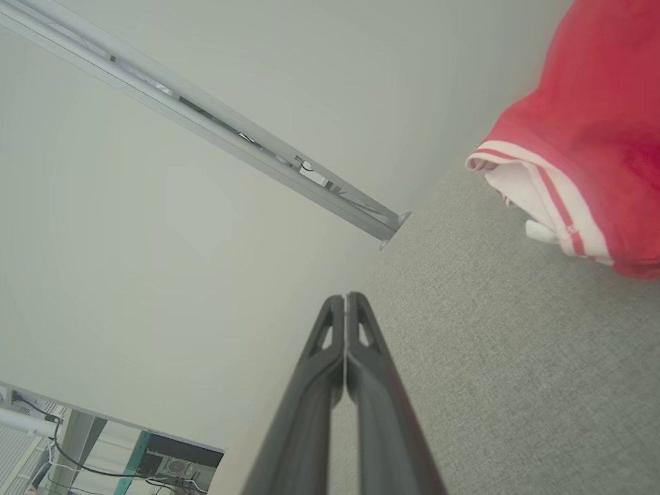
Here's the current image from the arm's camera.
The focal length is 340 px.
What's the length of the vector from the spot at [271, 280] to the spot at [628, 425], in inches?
27.6 inches

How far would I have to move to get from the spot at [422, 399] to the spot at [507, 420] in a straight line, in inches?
2.8 inches

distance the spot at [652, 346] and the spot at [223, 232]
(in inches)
27.1 inches

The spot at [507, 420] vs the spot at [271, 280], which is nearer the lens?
the spot at [507, 420]

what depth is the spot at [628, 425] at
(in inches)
4.9 inches

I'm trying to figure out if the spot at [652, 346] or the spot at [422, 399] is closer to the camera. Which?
the spot at [652, 346]

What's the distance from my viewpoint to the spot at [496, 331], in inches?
8.0 inches

